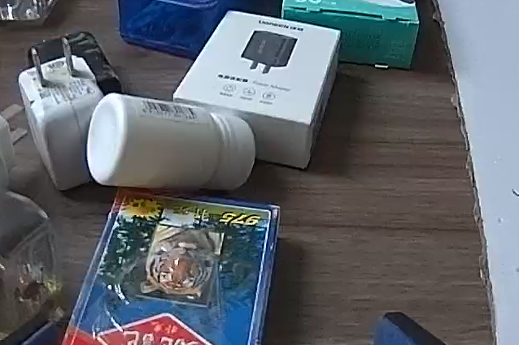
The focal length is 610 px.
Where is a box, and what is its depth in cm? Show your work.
Pixel: (268, 71)
Edges: (194, 63), (326, 103)
Apparent size = √((326 − 194)² + (103 − 63)²) = 138 px
Real size ≈ 6.0 cm
Distance = focal length × real size / apparent size = 610 × 6.0 / 138 = 26.5 cm
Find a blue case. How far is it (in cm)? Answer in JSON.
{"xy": [173, 1], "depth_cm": 29.3}
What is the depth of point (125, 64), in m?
0.31
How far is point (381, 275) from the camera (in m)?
0.21
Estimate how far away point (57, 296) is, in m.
0.20
